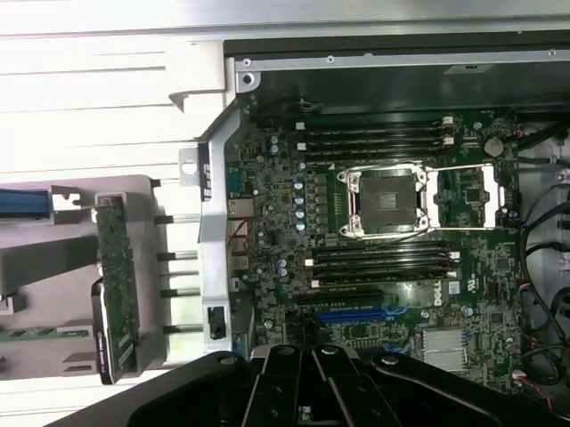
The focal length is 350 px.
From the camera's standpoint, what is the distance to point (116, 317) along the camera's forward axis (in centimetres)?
30.6

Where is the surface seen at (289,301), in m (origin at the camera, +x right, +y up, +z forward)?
(0.005, -0.086, 0.362)

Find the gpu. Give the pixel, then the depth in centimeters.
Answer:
(117,286), 31.0 centimeters

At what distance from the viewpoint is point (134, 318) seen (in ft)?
1.14

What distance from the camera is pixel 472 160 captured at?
0.36m

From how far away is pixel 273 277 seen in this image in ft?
1.19

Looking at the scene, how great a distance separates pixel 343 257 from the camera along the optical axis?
0.36 meters

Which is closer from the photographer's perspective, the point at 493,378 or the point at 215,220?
the point at 215,220

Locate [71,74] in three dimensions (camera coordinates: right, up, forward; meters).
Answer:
(-0.225, 0.152, 0.367)

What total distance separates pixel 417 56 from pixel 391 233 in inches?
7.55

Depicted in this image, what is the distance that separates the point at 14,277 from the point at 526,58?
36.6 centimetres

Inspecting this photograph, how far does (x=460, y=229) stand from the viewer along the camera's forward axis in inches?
14.09

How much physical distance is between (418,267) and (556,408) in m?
0.21

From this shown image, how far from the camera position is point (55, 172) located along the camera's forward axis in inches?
14.58

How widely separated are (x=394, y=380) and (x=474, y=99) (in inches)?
12.28

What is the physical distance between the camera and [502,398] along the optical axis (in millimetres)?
81

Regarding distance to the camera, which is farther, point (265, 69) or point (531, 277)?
point (531, 277)

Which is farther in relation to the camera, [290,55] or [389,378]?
[290,55]
